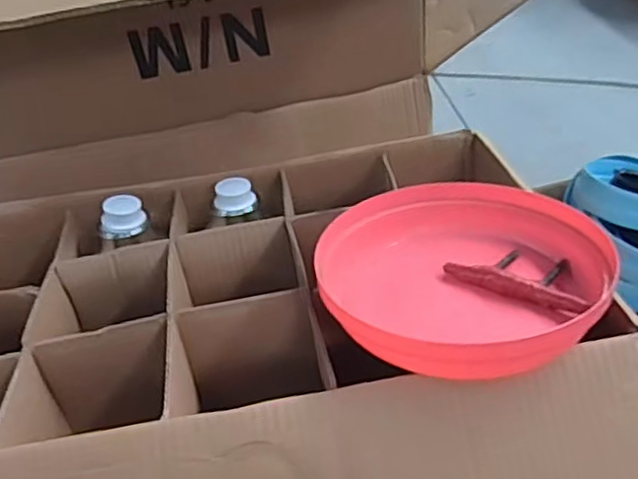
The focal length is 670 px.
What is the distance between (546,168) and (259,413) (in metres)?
1.649

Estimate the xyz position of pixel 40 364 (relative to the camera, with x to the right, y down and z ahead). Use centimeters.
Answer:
(-23.0, 10.3, 56.5)

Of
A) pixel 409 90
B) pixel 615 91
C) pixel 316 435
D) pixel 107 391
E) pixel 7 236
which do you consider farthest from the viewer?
pixel 615 91

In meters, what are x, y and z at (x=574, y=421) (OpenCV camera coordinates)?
(0.182, 0.130, 0.467)

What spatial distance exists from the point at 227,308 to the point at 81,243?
25.8cm

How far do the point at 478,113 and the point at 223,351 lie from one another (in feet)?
4.912

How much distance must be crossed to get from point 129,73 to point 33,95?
0.113 metres

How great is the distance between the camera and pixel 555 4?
233.1cm

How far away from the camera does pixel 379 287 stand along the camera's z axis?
0.560 metres

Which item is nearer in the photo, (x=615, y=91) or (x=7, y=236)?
(x=7, y=236)

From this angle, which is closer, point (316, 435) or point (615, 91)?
point (316, 435)

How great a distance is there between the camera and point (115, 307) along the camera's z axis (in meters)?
0.681

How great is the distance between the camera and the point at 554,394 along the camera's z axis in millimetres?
470

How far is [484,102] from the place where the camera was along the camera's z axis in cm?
190.5

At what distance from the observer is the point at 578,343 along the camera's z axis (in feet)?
1.545

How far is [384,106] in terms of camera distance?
885 mm

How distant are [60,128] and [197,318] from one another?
388 millimetres

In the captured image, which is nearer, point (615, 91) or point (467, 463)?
point (467, 463)

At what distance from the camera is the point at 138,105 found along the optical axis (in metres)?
0.842

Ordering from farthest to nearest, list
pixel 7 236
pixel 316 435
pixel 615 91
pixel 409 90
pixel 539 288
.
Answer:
pixel 615 91 > pixel 409 90 > pixel 7 236 > pixel 539 288 > pixel 316 435

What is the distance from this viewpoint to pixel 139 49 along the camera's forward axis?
0.792m

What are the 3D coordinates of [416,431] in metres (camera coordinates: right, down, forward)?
(0.068, 0.134, 0.462)

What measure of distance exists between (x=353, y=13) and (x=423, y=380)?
516mm
